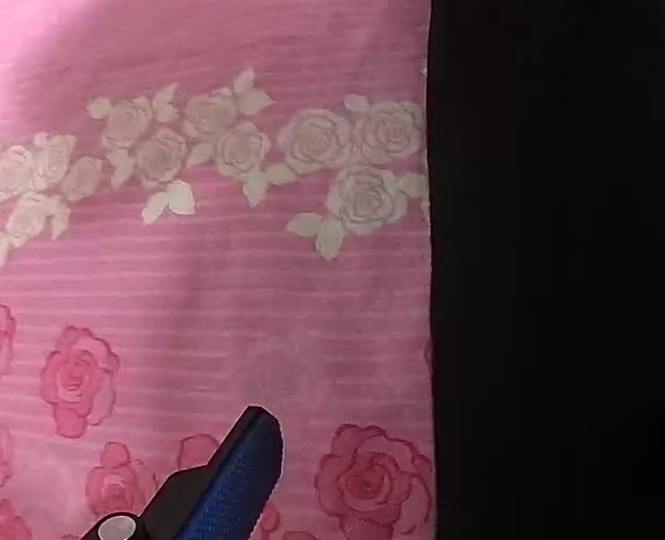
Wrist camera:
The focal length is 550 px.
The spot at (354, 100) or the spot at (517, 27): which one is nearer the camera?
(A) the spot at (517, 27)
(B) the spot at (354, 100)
A
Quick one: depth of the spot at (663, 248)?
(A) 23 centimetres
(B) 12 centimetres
B
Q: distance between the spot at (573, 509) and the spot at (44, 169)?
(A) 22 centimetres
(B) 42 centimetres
A
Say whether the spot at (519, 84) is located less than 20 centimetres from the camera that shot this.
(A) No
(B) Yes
B
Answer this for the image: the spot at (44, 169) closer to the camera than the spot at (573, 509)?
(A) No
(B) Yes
A
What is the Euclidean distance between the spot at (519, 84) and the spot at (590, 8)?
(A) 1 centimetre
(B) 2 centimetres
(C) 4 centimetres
C
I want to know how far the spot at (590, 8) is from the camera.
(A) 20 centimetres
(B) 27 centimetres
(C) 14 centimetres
C
